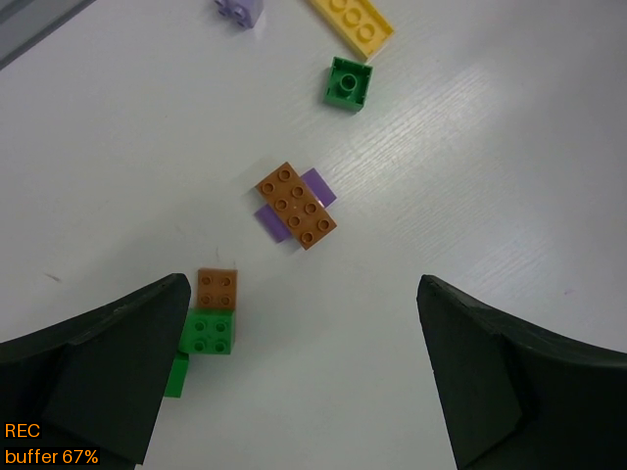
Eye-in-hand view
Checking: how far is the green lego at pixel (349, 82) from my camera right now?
Maybe 303 mm.

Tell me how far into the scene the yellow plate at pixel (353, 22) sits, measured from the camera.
Looks like 300 mm.

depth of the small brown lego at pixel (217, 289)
315 mm from the camera.

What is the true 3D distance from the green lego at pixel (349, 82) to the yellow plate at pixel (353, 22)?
48 mm

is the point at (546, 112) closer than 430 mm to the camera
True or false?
true

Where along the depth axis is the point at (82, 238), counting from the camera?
I'd estimate 310 mm.

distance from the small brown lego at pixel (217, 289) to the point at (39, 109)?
The distance is about 199 mm.

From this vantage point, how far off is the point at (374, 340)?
Estimated at 339 mm.

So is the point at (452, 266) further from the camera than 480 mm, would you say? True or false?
false

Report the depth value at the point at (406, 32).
Approximately 313 mm.

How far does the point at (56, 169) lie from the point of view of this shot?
That's 303 mm.

